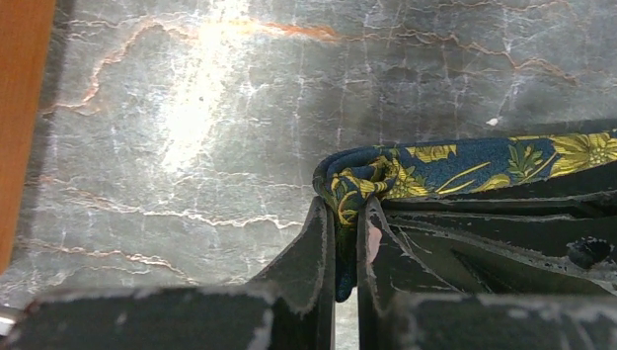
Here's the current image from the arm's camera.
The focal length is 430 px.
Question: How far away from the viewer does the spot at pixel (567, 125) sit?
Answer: 187 mm

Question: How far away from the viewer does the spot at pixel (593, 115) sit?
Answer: 185 mm

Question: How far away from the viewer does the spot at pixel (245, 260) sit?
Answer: 205 mm

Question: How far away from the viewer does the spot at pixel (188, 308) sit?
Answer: 35 mm

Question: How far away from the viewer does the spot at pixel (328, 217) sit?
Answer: 123 mm

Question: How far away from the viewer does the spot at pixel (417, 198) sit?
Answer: 149 mm

